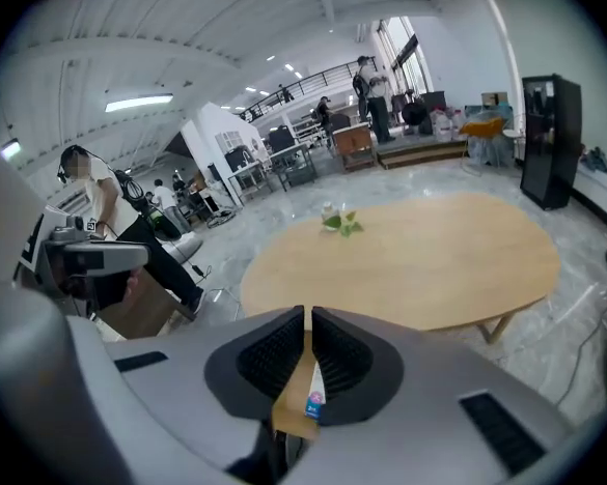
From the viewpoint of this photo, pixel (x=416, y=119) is 2.17 meters away.
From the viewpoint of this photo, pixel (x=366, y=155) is 2.57 meters away.
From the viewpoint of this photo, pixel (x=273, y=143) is 3.29 meters away.
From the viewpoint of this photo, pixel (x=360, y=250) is 0.44 meters away.
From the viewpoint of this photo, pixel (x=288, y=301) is 0.39 meters away.
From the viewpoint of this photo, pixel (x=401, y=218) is 0.47 meters away.
